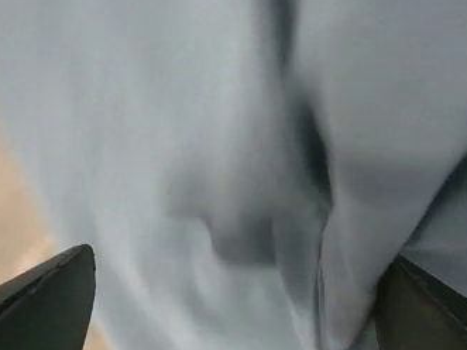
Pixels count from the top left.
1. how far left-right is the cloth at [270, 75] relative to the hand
right 0.4 inches
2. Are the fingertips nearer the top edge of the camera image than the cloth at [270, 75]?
no
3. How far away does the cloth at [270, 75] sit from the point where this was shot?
approximately 5.5 inches
